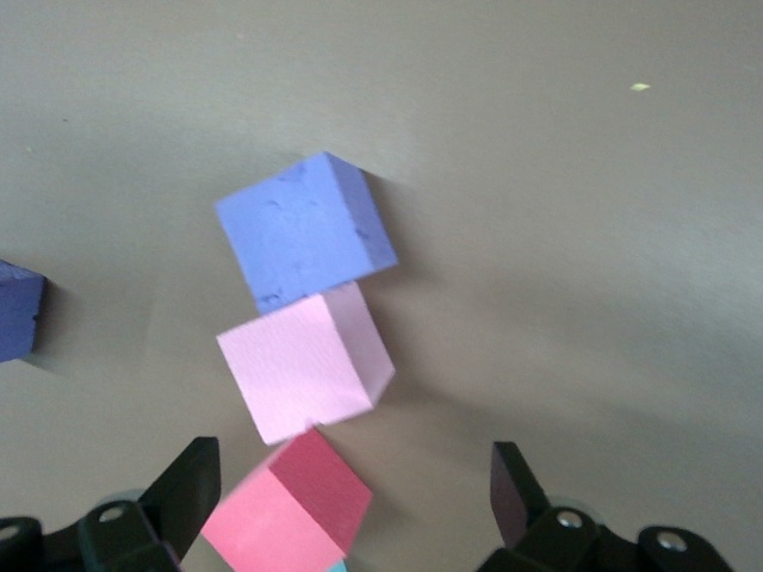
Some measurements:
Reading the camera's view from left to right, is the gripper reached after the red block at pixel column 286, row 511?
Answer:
yes
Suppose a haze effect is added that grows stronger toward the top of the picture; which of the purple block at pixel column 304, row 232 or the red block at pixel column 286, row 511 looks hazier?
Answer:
the purple block
